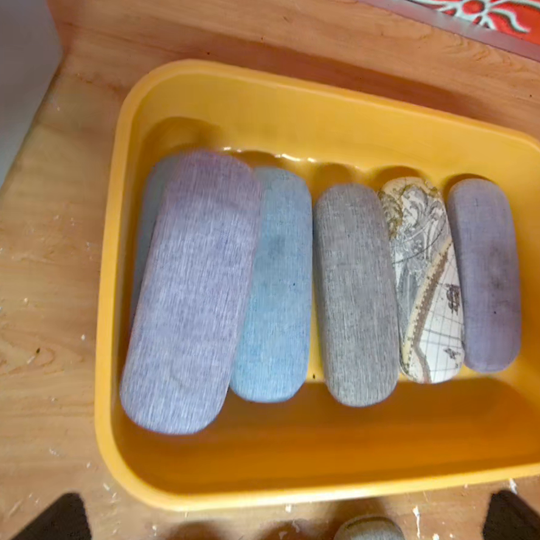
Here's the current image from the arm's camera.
**Question:** Does the oblong lavender fabric case @ 197,276 measure wider than 8 centimeters across?
(a) Yes
(b) No
**Answer:** b

**Question:** Which one is more in the foreground, the yellow tray or the oblong lavender fabric case @ 197,276?
(a) the oblong lavender fabric case
(b) the yellow tray
**Answer:** a

**Question:** Quick question, how long is the oblong lavender fabric case @ 197,276?
(a) 16 centimeters
(b) 4 centimeters
(c) 8 centimeters
(d) 2 centimeters
**Answer:** a

